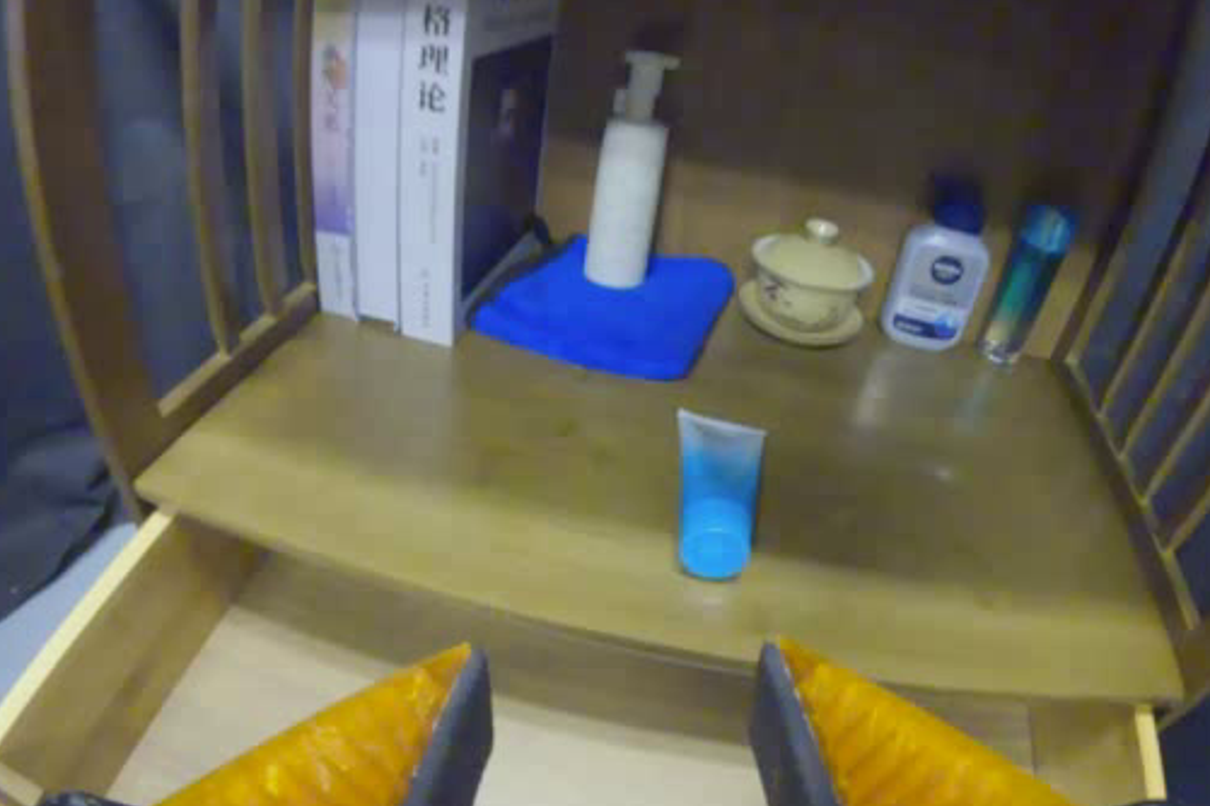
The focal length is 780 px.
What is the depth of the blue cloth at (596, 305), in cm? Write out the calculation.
Real span: about 14.0 cm
Opposite edges: (499, 290), (711, 324)
Apparent span = sqrt((711 - 499)^2 + (324 - 290)^2) = 215 px
Distance from the camera = focal length * real span / apparent span = 780 * 14.0 / 215 = 50.8 cm
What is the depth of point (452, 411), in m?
0.417
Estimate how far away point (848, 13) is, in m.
0.460
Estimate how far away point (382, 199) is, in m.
0.426
